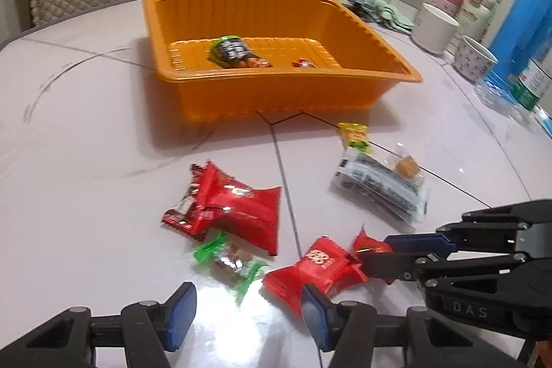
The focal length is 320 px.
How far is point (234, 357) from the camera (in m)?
0.189
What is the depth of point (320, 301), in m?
0.116
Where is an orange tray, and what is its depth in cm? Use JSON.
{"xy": [283, 29], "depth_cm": 40.5}
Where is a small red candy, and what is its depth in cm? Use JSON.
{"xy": [216, 201], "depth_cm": 21.2}
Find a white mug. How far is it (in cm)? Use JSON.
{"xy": [433, 31], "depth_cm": 47.7}
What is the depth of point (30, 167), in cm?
23.8
